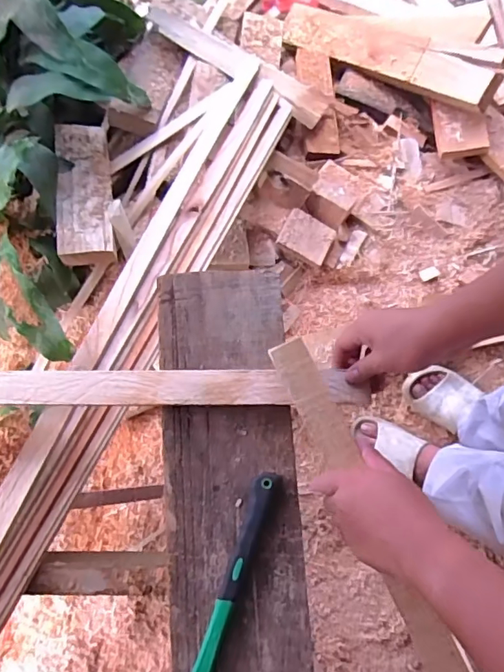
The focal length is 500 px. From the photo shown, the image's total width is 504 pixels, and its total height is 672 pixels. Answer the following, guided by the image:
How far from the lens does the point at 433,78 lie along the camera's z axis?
1263 mm

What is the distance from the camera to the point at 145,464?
3.454 ft

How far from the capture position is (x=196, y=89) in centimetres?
124.8

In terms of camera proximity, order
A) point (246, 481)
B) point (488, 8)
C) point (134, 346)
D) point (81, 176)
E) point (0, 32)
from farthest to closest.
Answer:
point (488, 8), point (81, 176), point (0, 32), point (134, 346), point (246, 481)

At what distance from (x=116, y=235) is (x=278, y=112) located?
1.666 feet

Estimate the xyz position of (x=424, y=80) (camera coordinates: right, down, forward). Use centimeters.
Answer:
(43.8, -64.9, 127.9)

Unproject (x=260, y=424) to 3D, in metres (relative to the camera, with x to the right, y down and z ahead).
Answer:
(0.010, 0.105, 0.594)

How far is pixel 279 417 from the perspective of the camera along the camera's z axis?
1.956 ft

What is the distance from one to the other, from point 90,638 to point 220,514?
1.974ft

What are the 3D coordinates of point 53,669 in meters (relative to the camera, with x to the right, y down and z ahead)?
(-0.368, 0.616, 0.931)

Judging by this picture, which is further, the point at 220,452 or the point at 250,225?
the point at 250,225

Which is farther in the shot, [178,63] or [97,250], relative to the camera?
[178,63]

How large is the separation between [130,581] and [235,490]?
16.1cm

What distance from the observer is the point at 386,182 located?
1.289 m

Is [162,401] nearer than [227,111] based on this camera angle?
Yes

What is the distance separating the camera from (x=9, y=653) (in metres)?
1.058

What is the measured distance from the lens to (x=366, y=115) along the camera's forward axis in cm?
133.4

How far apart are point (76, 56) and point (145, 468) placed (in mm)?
849

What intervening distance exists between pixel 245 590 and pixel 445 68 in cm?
125.8

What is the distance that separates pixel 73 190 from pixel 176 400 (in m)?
0.738

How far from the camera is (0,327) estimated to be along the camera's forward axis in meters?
1.172

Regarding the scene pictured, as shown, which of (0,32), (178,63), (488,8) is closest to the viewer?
(0,32)

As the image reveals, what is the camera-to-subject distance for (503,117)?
1314 mm
